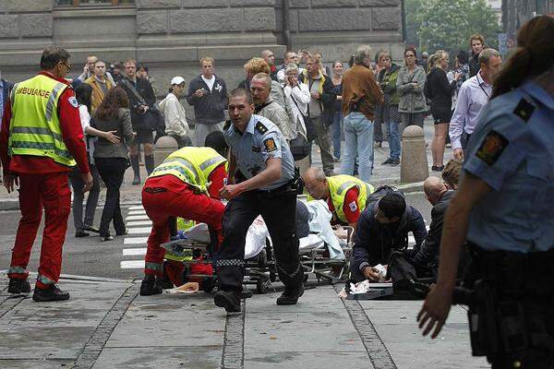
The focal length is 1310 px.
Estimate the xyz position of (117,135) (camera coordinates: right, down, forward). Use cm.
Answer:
(-165, -51, 1351)

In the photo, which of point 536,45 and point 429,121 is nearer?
point 536,45

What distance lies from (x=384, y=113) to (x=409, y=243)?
859 cm

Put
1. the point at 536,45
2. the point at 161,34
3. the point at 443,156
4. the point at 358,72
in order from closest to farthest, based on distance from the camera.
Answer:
1. the point at 536,45
2. the point at 358,72
3. the point at 443,156
4. the point at 161,34

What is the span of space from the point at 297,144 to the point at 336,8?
13.2 meters

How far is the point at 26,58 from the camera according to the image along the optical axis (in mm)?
24672

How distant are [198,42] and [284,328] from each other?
17.6 m

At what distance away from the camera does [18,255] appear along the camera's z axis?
9312 mm

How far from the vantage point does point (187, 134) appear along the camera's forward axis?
61.4 feet

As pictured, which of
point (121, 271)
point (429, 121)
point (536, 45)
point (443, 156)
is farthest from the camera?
point (429, 121)

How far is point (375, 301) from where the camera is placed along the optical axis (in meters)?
8.77

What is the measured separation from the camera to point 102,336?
7.59 meters

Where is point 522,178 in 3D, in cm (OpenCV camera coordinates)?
(80, -2, 426)

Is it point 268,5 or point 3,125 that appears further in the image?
point 268,5

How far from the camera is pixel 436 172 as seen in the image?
18.0 metres

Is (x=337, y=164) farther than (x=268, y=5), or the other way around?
(x=268, y=5)

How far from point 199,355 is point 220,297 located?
1.24 meters

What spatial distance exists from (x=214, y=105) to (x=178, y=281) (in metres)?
9.26

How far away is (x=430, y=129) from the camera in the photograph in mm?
26734

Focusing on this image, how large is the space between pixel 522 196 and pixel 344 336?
3.30 metres

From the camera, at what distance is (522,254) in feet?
14.1

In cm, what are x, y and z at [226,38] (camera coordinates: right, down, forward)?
(-96, -280, 2503)

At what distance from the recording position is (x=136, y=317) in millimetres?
8289
